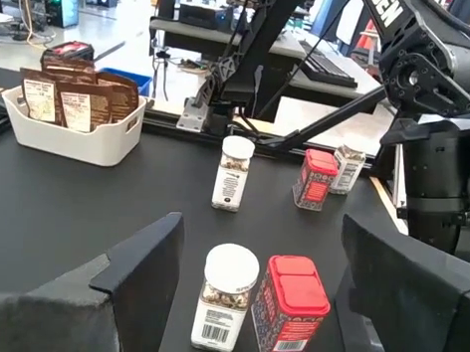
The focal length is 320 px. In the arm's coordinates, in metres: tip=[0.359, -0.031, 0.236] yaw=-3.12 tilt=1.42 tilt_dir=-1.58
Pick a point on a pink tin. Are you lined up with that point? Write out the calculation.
Pink tin: at (290, 302)
Going straight down, the gripper lands: below the picture
Offset right in the picture ≈ 0.071 m
Offset up in the picture ≈ 0.104 m
Picture right, in the arm's axes = (cos(yaw), sin(yaw)) = (cos(-3.12), sin(-3.12)) = (-1.000, -0.022)
Picture up, in the arm's axes = (-sin(yaw), cos(yaw)) = (0.022, -1.000)
Move = offset right · picture right + offset up · picture up = 0.071 · (-1.000, -0.022) + 0.104 · (0.022, -1.000) = (-0.069, -0.106) m
New position = tip + move = (0.359, -0.031) + (-0.069, -0.106) = (0.290, -0.137) m
Distance to move = √((-0.069)² + (-0.106)²) = 0.126 m
Lined up (within 0.02 m)? 0.126 ≥ 0.02, so no
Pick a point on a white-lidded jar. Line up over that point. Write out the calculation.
White-lidded jar: at (229, 298)
Going straight down, the gripper lands: below the picture
Offset right in the picture ≈ 0.017 m
Offset up in the picture ≈ 0.096 m
Picture right, in the arm's axes = (cos(yaw), sin(yaw)) = (cos(-3.12), sin(-3.12)) = (-1.000, -0.022)
Picture up, in the arm's axes = (-sin(yaw), cos(yaw)) = (0.022, -1.000)
Move = offset right · picture right + offset up · picture up = 0.017 · (-1.000, -0.022) + 0.096 · (0.022, -1.000) = (-0.015, -0.096) m
New position = tip + move = (0.359, -0.031) + (-0.015, -0.096) = (0.344, -0.127) m
Distance to move = √((-0.015)² + (-0.096)²) = 0.097 m
Already lined up (within 0.02 m)? 0.097 ≥ 0.02, so no
